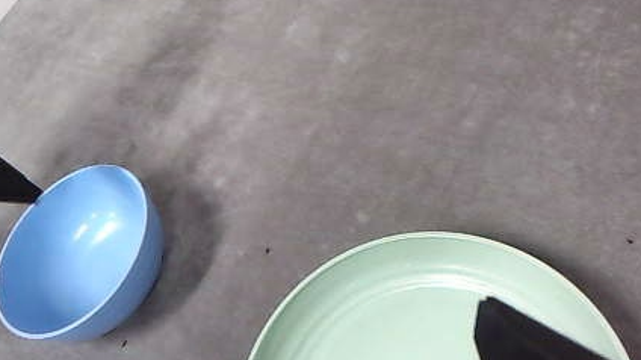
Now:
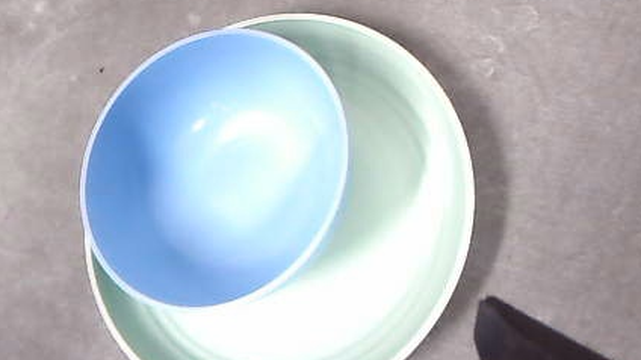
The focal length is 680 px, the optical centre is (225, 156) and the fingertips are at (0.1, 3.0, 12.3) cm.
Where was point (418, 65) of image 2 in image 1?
[594, 311]
